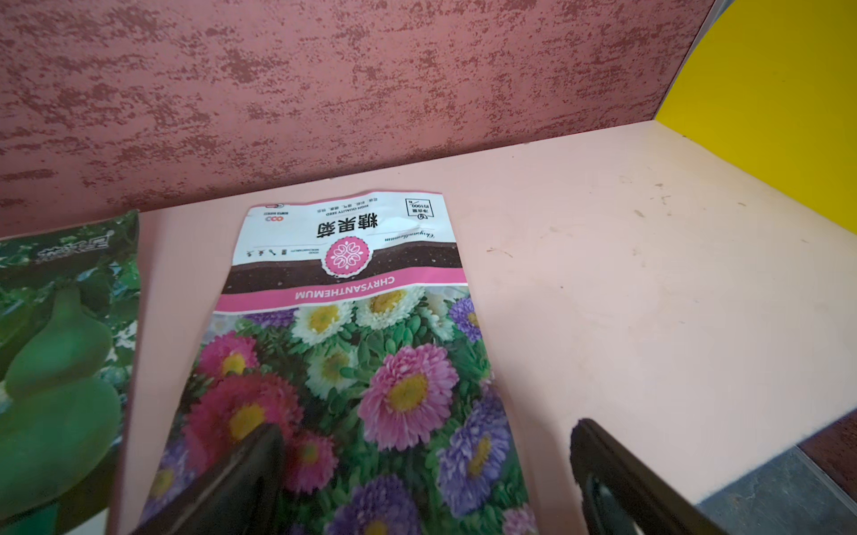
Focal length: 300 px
**If I wanted my jaws lined up with the gourd bag at (69,277), how far would I slide sideways? Reply in plain English.**
About 16 centimeters to the left.

**How do I reposition the tool tip sideways and up or down so it's aimed at the mixed-flower seed packet at (343,348)? Reply in plain English.**
Go 3 centimeters to the left and 1 centimeter up.

